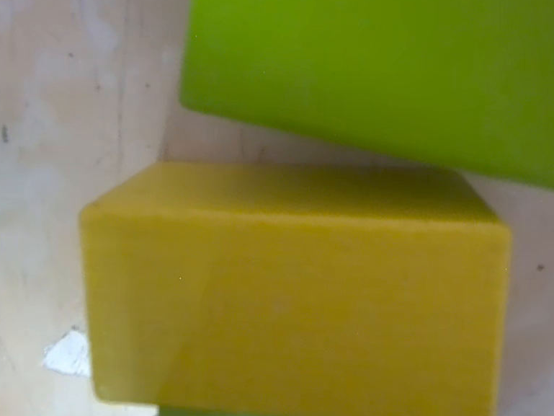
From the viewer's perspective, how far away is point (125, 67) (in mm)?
94

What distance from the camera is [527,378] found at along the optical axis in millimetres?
99

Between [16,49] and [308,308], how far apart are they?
75mm

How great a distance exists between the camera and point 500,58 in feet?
0.183

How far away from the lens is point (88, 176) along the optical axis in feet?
0.332

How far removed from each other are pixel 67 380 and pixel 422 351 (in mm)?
84

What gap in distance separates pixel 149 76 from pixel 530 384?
0.314 feet

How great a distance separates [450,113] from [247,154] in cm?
4.5

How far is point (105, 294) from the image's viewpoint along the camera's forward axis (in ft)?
0.227

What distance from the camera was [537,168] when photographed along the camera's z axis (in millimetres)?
59

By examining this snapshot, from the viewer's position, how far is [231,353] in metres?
0.069

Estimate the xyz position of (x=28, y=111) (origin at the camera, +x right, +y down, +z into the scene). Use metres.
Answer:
(-0.049, -0.018, 0.099)

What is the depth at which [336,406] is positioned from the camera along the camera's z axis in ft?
0.230

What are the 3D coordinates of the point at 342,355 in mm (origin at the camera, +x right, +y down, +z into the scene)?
(9, 18, 68)

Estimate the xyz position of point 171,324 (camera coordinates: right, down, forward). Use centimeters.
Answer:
(-1.4, 1.5, 6.9)

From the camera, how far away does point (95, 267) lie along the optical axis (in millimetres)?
68

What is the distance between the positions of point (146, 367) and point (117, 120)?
0.047 metres
